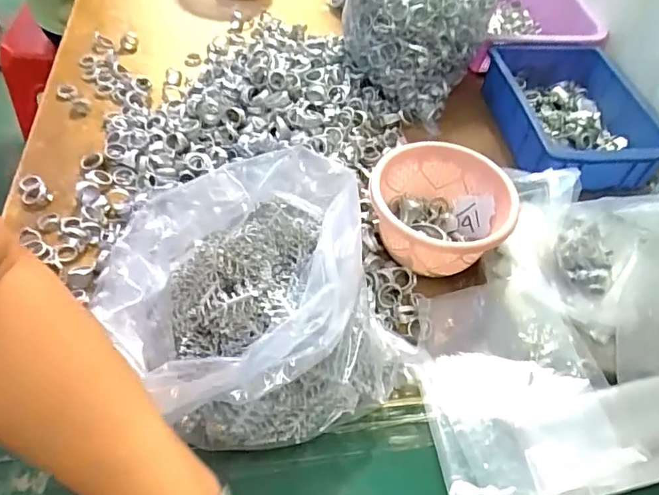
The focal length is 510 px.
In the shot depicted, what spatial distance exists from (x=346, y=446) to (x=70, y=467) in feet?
0.71

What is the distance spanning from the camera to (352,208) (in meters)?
0.38

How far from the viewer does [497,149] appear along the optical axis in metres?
0.77

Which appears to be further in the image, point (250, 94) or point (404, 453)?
point (250, 94)

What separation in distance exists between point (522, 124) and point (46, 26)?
1.07m

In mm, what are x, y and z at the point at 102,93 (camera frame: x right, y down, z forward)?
(-311, -210, 710)

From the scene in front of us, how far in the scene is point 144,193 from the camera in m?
0.57

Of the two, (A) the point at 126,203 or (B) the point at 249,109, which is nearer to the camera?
(A) the point at 126,203

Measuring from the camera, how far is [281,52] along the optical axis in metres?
0.73

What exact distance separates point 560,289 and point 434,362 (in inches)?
5.91

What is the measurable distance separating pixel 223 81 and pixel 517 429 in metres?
0.54

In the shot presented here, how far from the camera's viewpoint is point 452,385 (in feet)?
1.49

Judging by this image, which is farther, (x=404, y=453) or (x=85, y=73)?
(x=85, y=73)

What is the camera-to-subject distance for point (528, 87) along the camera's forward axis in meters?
0.75

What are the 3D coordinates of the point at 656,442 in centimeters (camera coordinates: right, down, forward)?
(28.3, 16.8, 42.7)

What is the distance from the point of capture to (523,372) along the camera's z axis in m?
0.45

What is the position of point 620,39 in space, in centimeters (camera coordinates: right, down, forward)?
(41.4, -29.5, 72.2)

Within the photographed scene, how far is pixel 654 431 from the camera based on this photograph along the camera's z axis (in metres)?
0.43

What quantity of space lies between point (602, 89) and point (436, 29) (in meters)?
0.26

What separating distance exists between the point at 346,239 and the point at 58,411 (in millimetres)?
203

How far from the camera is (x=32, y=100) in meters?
1.29

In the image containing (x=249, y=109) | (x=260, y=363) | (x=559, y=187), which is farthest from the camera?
(x=249, y=109)

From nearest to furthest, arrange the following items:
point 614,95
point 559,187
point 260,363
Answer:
point 260,363 < point 559,187 < point 614,95
